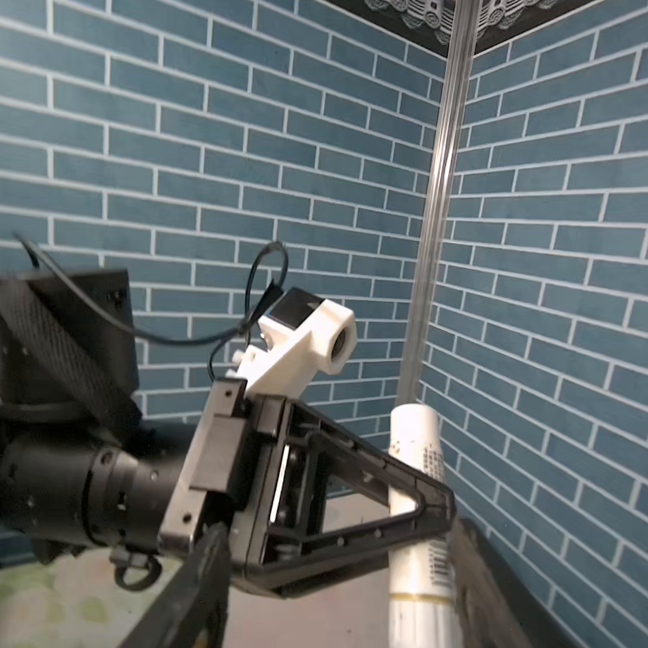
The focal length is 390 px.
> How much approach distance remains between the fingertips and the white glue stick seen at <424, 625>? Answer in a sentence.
Ignoring sideways offset, the white glue stick seen at <424, 625> is ahead of the fingertips along the gripper's pointing direction by 17mm.
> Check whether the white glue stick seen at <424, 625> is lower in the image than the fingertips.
Yes.
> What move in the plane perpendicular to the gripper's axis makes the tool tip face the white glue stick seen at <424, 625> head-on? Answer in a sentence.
Getting the TCP in line with the white glue stick seen at <424, 625> takes 33mm right and 69mm down.
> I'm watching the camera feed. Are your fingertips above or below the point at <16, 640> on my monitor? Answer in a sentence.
In the image, the fingertips are above the point at <16, 640>.
